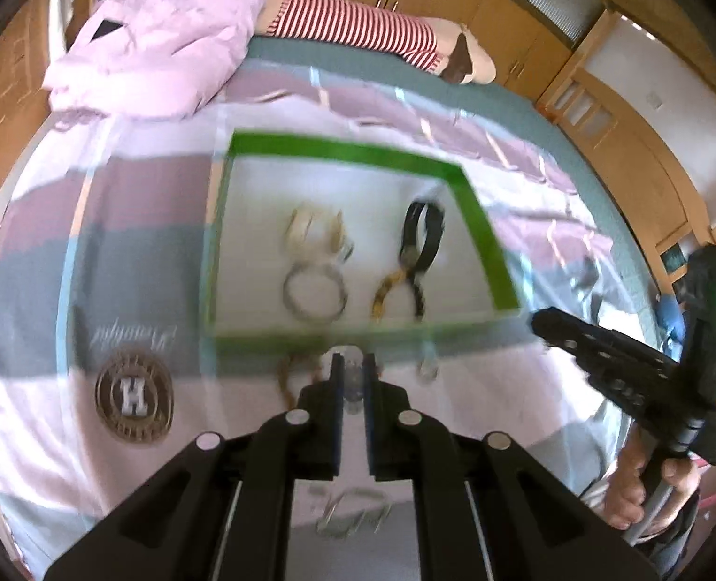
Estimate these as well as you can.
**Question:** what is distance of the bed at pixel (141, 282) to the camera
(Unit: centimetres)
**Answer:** About 21.4 cm.

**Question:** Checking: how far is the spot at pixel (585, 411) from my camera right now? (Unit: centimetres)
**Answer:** About 31.9 cm.

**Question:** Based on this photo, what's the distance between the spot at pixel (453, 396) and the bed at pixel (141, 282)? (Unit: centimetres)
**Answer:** About 32.3 cm.

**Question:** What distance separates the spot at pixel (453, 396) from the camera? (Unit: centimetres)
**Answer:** About 26.6 cm.

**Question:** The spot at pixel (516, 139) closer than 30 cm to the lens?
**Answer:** No.

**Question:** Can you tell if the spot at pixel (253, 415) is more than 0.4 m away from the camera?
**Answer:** No.

